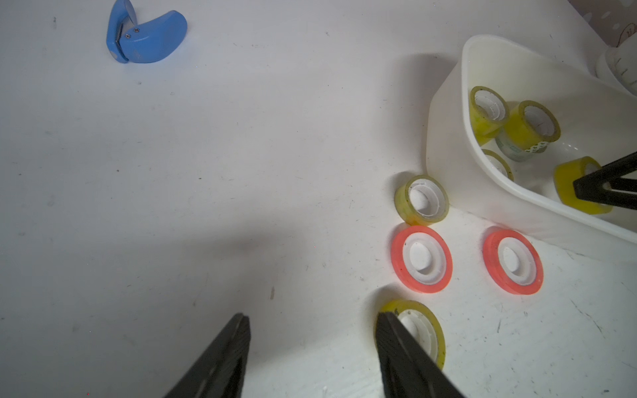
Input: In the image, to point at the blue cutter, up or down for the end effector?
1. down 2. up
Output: 2.
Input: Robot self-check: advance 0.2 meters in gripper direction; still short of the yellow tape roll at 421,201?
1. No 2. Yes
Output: 1.
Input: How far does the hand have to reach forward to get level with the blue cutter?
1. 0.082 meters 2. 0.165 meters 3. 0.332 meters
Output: 2.
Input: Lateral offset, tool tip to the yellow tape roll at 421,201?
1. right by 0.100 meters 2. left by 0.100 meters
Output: 1.
